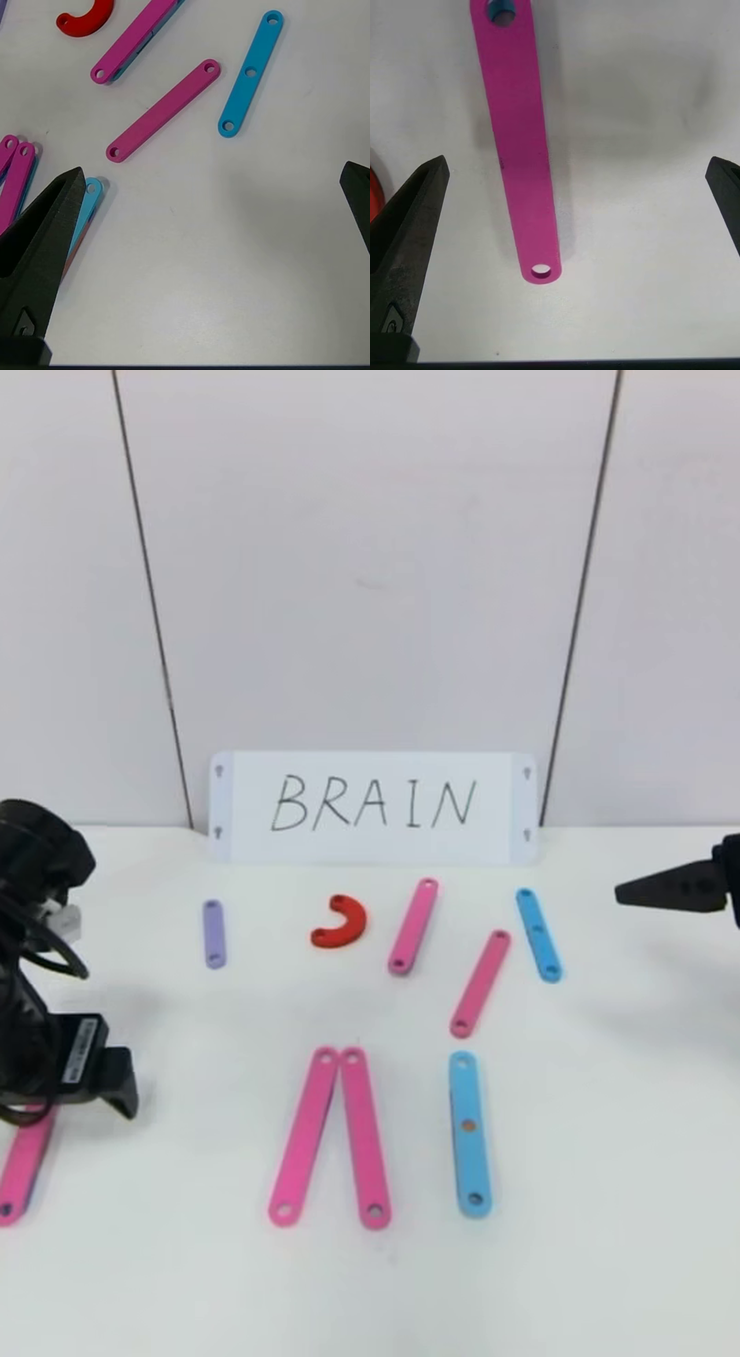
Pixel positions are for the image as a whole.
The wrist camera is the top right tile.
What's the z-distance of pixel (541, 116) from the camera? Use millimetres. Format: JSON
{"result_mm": 123}

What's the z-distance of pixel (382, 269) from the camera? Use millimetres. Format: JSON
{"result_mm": 74}

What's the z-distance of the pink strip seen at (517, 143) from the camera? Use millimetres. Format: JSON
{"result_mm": 128}

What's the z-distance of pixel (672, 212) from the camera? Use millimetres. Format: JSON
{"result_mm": 160}

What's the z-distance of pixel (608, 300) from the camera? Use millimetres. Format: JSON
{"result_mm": 188}

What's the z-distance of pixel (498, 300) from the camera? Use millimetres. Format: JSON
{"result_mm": 184}

